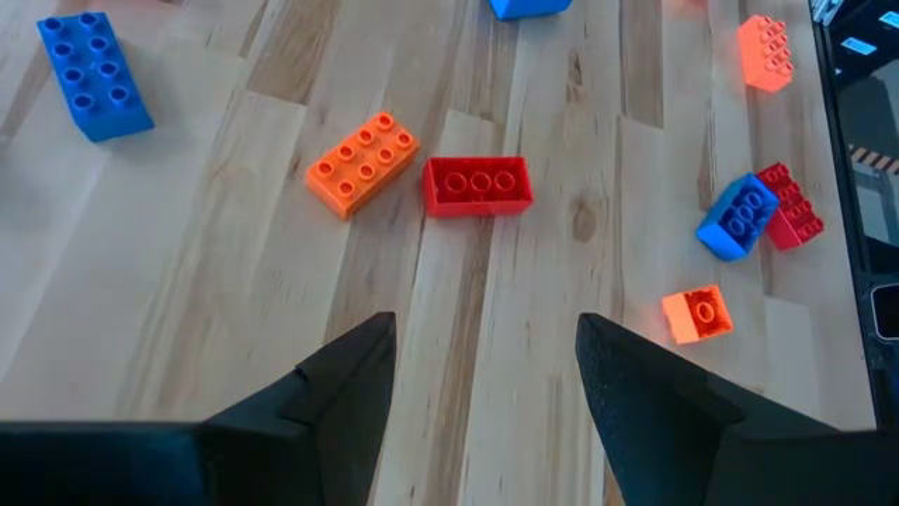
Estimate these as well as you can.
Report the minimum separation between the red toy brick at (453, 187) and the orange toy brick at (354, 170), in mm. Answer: 9
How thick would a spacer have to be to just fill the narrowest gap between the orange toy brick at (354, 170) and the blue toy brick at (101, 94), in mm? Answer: 86
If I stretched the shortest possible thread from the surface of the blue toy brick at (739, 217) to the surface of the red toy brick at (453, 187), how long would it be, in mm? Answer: 136
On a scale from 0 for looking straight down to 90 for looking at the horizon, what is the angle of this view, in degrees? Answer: 22
